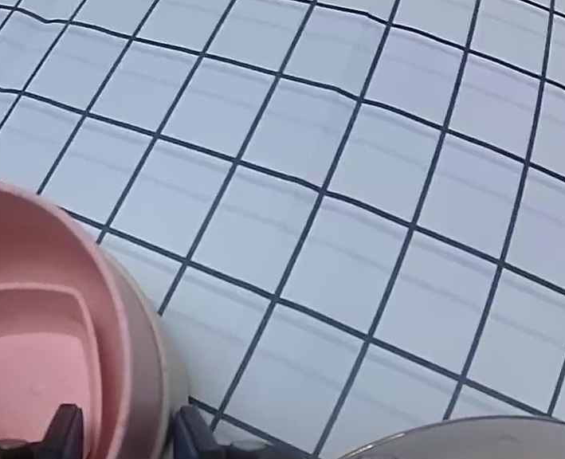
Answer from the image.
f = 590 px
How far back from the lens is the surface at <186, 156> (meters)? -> Roughly 0.251 m.
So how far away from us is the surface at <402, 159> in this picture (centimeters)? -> Roughly 24.3 cm.
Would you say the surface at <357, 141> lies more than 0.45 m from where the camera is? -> No.
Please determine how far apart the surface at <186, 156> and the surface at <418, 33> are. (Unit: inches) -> Roughly 5.0 in.
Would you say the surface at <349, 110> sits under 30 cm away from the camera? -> Yes.
